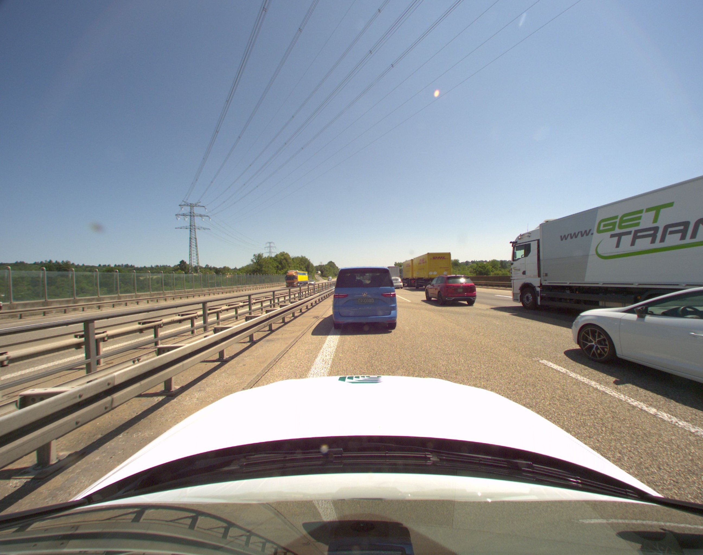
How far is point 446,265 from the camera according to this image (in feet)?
92.5

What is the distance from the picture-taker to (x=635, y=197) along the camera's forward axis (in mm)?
7164

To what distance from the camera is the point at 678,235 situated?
625 cm

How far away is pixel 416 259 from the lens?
33.9 metres

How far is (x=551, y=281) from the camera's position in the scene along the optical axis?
1025 centimetres

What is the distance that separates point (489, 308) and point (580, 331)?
7508 mm

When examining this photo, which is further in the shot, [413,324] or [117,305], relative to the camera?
[117,305]

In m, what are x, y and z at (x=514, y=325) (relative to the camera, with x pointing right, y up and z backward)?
(4.79, -1.47, -7.98)

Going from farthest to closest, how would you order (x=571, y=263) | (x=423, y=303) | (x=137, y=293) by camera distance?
(x=137, y=293)
(x=423, y=303)
(x=571, y=263)

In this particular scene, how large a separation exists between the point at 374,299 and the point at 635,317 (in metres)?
4.98

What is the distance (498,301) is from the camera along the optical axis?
15273mm

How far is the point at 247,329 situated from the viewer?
5.05 metres

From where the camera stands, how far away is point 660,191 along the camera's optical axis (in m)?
6.65

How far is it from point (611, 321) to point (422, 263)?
26.7 metres

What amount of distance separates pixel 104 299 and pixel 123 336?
26.9m

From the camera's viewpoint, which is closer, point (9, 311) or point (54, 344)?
point (54, 344)

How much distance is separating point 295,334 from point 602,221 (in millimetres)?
9883

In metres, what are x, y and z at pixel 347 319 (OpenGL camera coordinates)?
(-0.24, -1.17, -7.21)

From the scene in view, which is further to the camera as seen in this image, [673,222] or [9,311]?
[673,222]

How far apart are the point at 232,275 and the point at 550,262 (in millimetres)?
50786

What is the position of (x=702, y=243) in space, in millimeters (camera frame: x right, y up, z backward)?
(7691, 718, -5840)

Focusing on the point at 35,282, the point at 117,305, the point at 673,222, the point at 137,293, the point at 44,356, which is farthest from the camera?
the point at 137,293

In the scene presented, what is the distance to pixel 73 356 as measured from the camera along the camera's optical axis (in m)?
6.14
